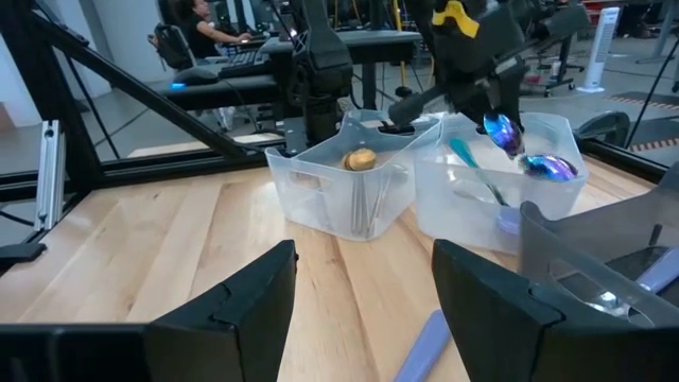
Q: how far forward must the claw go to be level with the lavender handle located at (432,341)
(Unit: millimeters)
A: It's 85 millimeters.
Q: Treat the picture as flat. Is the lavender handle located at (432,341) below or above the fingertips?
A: The lavender handle located at (432,341) appears below the fingertips in the picture.
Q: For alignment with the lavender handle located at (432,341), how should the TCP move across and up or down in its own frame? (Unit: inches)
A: The alignment correction needed for the lavender handle located at (432,341) in the gripper's frame is 2.1 inches to the right and 4.7 inches down.
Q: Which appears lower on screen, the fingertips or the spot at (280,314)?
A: In the photo, the spot at (280,314) appears lower than the fingertips.
